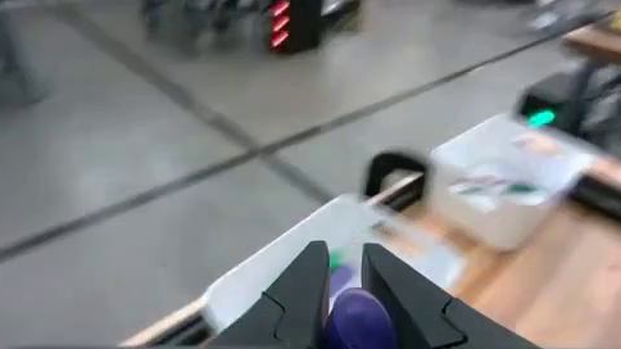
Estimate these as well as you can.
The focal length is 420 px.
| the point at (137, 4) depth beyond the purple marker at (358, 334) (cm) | 433 |
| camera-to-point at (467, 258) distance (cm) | 49 |
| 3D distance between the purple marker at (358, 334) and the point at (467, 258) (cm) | 46 |
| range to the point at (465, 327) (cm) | 6 |
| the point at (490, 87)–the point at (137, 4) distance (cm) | 358 |
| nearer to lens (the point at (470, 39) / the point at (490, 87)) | point at (490, 87) |
